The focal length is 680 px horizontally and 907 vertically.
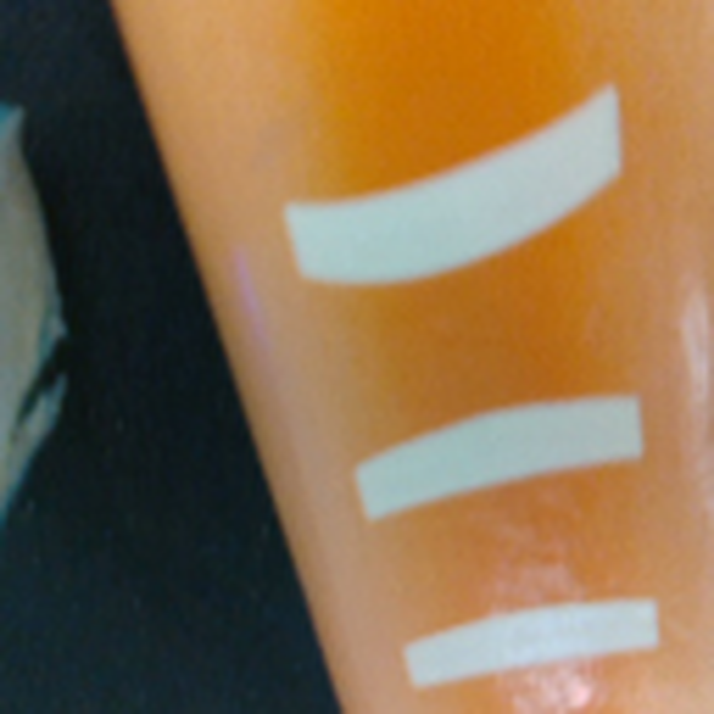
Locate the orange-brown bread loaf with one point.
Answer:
(449, 365)

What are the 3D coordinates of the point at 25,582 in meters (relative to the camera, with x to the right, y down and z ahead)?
(-0.048, 0.024, 0.099)

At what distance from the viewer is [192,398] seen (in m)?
0.089

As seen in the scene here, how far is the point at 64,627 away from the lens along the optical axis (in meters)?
0.103

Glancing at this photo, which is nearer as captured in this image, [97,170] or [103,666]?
[97,170]

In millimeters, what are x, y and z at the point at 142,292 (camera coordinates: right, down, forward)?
(-26, -6, 82)

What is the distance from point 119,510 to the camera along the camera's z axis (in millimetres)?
95

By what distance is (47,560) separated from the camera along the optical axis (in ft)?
0.320

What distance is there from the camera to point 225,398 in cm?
8.9

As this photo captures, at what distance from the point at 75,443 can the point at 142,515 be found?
0.040 feet

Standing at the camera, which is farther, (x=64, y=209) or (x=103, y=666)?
(x=103, y=666)

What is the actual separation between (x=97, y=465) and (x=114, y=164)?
0.105ft

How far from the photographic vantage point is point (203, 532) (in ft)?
0.321

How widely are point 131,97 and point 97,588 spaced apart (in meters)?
0.055

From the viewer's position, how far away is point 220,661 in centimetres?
10.8

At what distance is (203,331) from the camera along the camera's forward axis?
8.5 cm

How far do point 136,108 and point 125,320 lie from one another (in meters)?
0.020

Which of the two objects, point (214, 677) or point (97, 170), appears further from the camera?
point (214, 677)
